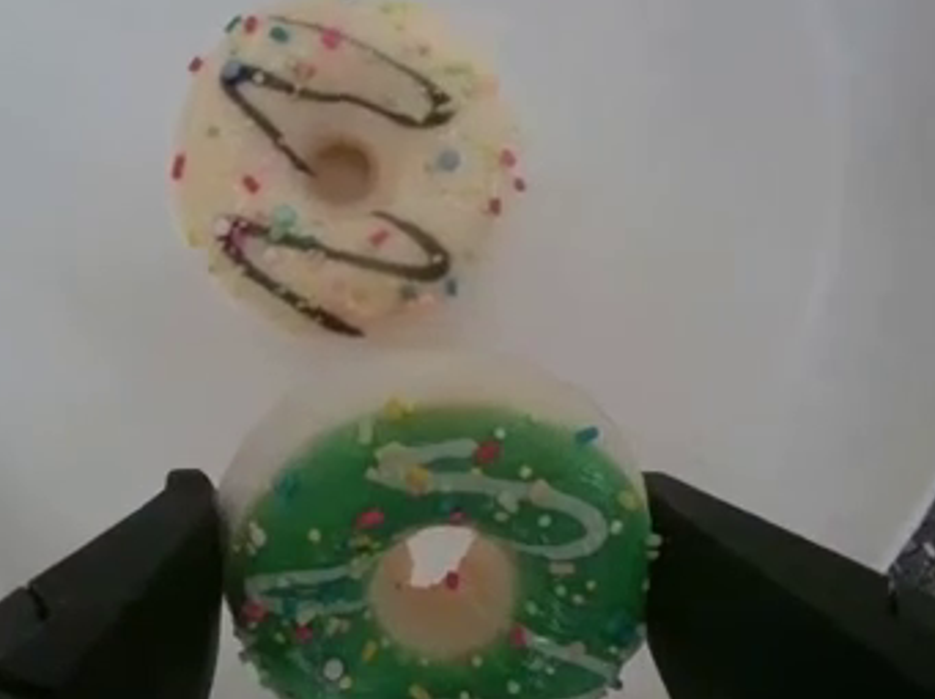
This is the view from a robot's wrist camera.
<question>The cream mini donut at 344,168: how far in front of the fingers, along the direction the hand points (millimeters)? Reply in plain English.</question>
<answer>Depth-wise, along the approach, the cream mini donut at 344,168 lies in front of the fingers by 24 millimeters.</answer>
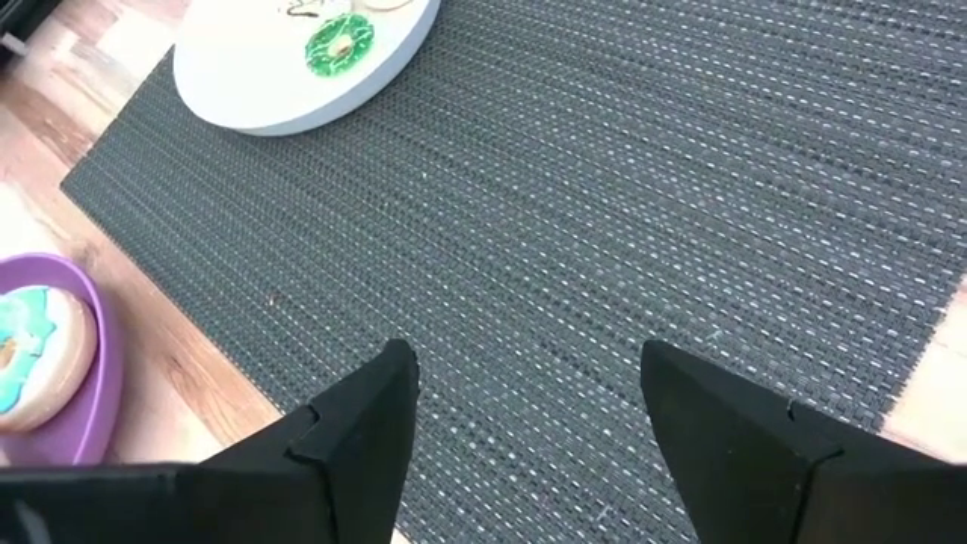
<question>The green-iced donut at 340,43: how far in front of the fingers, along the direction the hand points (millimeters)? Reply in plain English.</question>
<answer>Depth-wise, along the approach, the green-iced donut at 340,43 lies in front of the fingers by 219 millimeters.</answer>
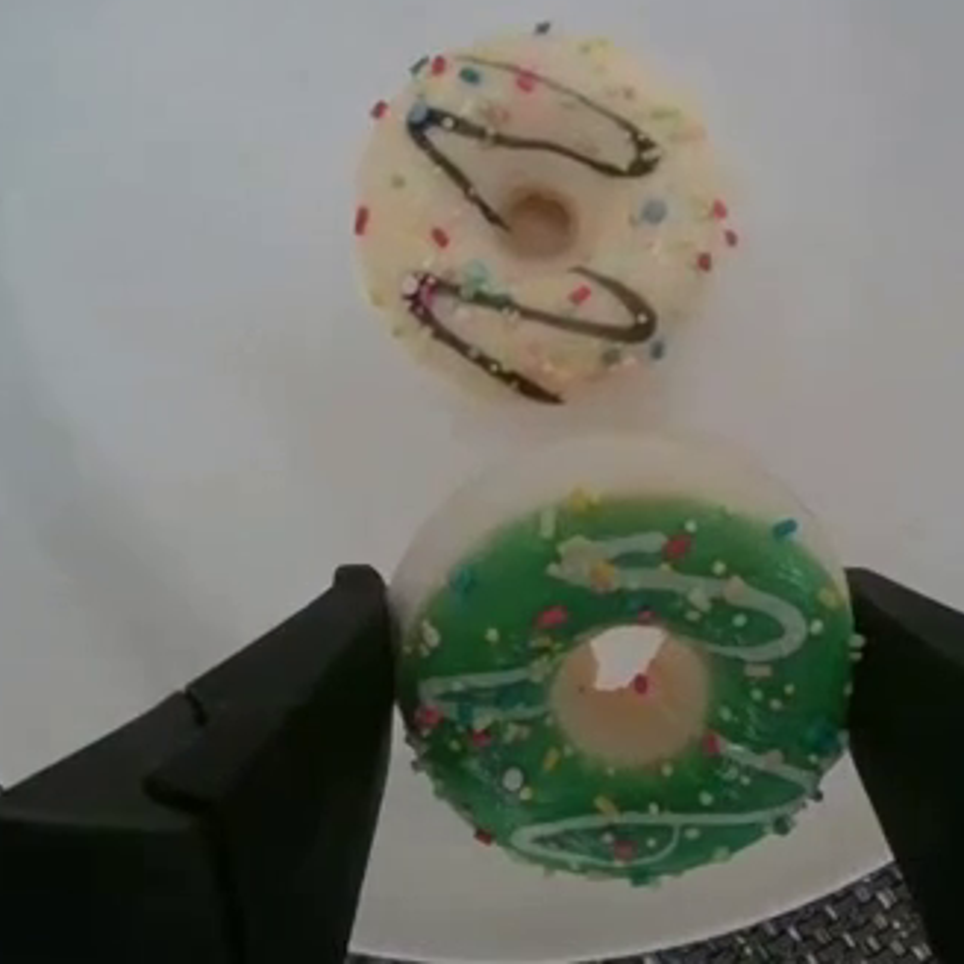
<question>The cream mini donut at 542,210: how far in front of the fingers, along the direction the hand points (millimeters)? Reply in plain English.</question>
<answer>Depth-wise, along the approach, the cream mini donut at 542,210 lies in front of the fingers by 24 millimeters.</answer>
